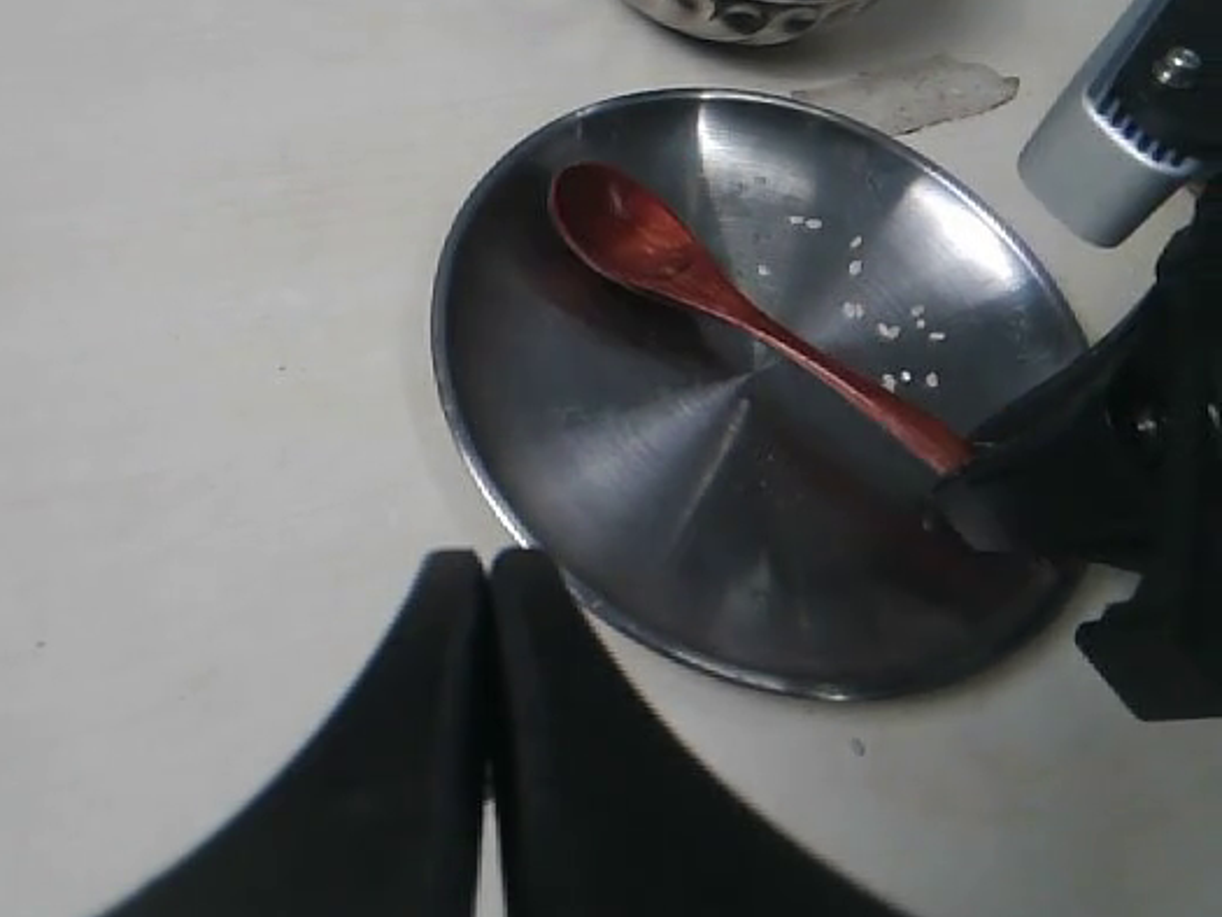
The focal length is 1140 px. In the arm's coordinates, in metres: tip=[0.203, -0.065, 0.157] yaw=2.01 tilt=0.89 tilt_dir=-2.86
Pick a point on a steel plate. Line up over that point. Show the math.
Steel plate: at (592, 455)
Spot straight below the gripper: (336, 831)
Gap right in the image: about 0.066 m
Gap up in the image: about 0.099 m
Image right, in the arm's axes = (cos(yaw), sin(yaw)) = (cos(2.01), sin(2.01)) = (-0.425, 0.905)
Image up, in the arm's axes = (-sin(yaw), cos(yaw)) = (-0.905, -0.425)
Move = gap right * image right + gap up * image up = 0.066 * (-0.425, 0.905) + 0.099 * (-0.905, -0.425) = (-0.118, 0.018) m
New position = tip + move = (0.203, -0.065) + (-0.118, 0.018) = (0.085, -0.047) m
Length of the move = sqrt((-0.118)^2 + 0.018^2) = 0.119 m
Lined up before the move (within 0.02 m)? 0.119 >= 0.02, so no
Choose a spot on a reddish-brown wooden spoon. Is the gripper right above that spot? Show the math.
Reddish-brown wooden spoon: at (734, 303)
Spot straight below the gripper: (336, 831)
Gap right in the image: about 0.113 m
Gap up in the image: about 0.152 m
Image right, in the arm's axes = (cos(yaw), sin(yaw)) = (cos(2.01), sin(2.01)) = (-0.425, 0.905)
Image up, in the arm's axes = (-sin(yaw), cos(yaw)) = (-0.905, -0.425)
Move = gap right * image right + gap up * image up = 0.113 * (-0.425, 0.905) + 0.152 * (-0.905, -0.425) = (-0.186, 0.038) m
New position = tip + move = (0.203, -0.065) + (-0.186, 0.038) = (0.017, -0.027) m
Length of the move = sqrt((-0.186)^2 + 0.038^2) = 0.190 m
Lined up (within 0.02 m)? 0.190 >= 0.02, so no
